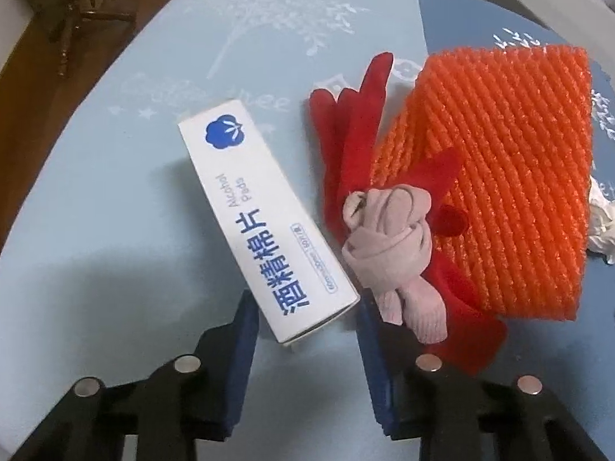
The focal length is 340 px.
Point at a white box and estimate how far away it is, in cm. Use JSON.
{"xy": [295, 277], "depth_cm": 11.5}
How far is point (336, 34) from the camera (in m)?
0.281
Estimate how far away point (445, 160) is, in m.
0.164
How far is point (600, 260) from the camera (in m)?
0.188
